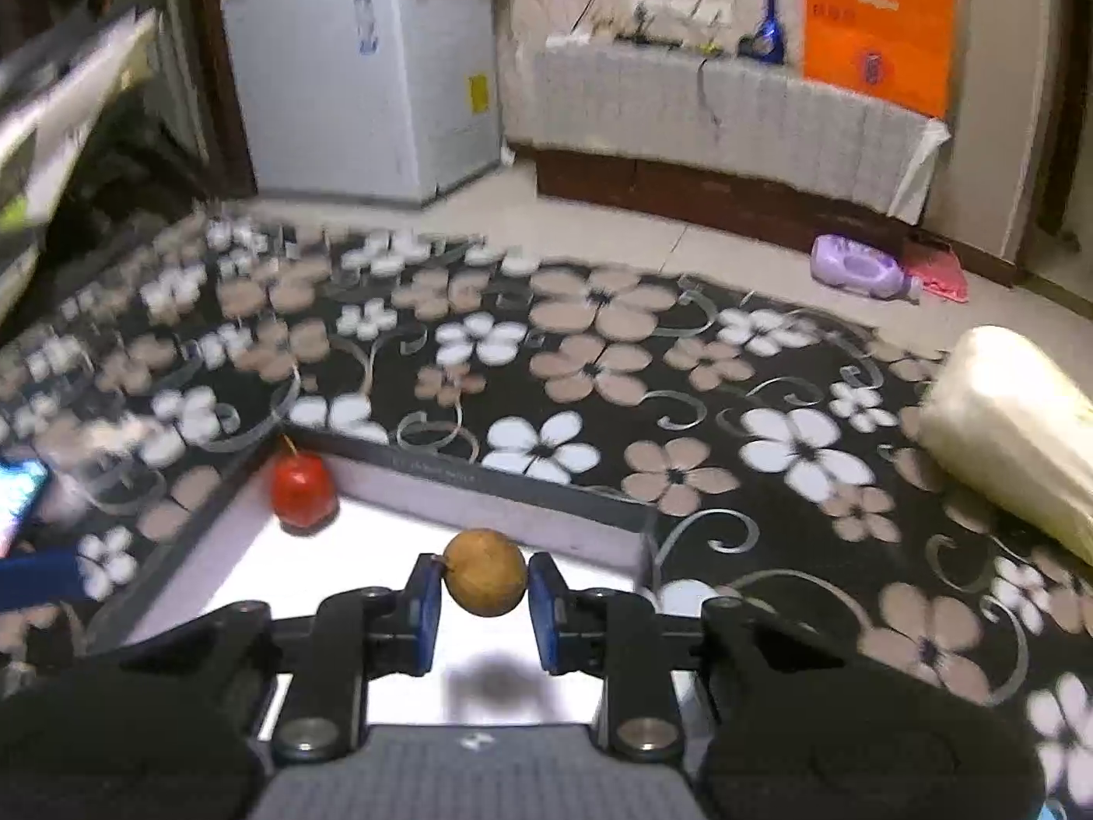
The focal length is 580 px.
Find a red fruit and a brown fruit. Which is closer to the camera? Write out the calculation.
Red fruit: pixel (304, 493), depth ~ 24.9 cm
Brown fruit: pixel (485, 571), depth ~ 13.1 cm
Compare the depths: 13.1 < 24.9
Closer: brown fruit
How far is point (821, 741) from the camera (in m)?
0.050
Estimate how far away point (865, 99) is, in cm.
103.0
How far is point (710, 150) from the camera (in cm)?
137.0
